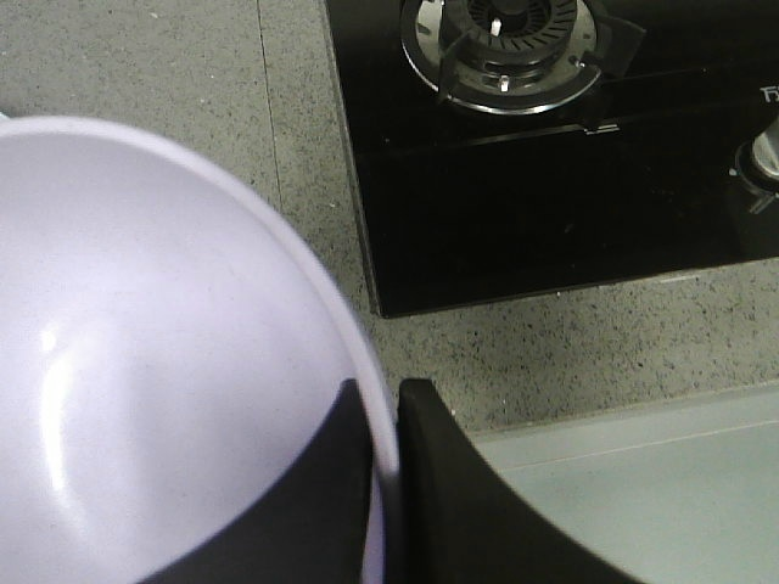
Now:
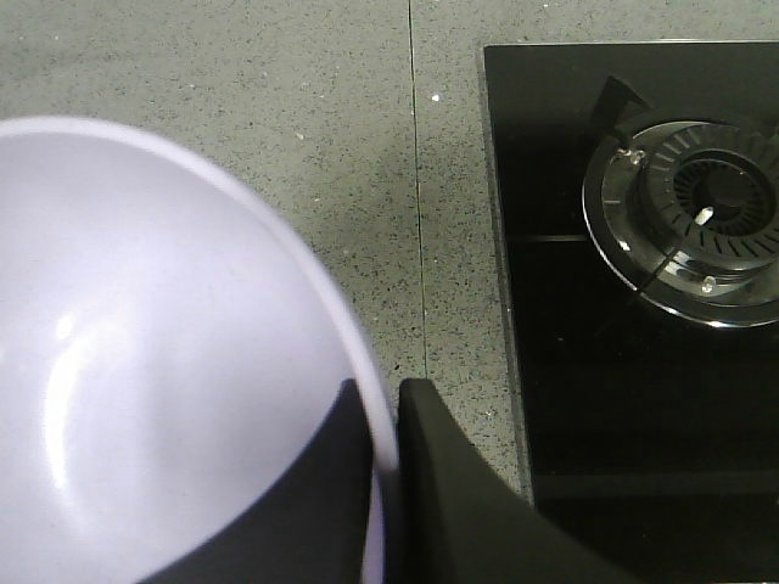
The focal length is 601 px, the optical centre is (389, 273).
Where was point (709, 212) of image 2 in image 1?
[497, 23]
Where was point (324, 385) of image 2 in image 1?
moved
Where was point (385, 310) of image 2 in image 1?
[237, 139]
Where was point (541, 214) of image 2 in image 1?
[368, 52]
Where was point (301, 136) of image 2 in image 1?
[155, 17]
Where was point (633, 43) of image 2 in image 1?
out of view
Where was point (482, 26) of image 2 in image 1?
out of view
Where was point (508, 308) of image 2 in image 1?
[343, 125]
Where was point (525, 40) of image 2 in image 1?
out of view
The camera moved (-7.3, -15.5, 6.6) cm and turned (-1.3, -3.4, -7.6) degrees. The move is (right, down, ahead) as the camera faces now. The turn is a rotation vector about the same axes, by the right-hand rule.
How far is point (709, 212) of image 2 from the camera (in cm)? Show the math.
Same point in image 1: (497, 23)
Lens distortion: small
Corrected for the turn = (497, 23) rotated by (1.3, 3.4, 7.6) degrees = (569, 23)
Shift in y = 23 - 212 = -189 px
Pixels from centre = 23 - 273 = -250 px
Depth = (focal length * move down - pixels from centre * move ahead) / shift = (601 * (-15.5) - (-250) * 6.6) / (-189) = (-9315.5 - (-1650)) / (-189) = -7665.5 / (-189) = 40.6 cm
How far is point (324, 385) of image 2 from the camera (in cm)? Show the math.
Same point in image 1: it moved, so can't triangulate
Depth by eye: about 14.8 cm
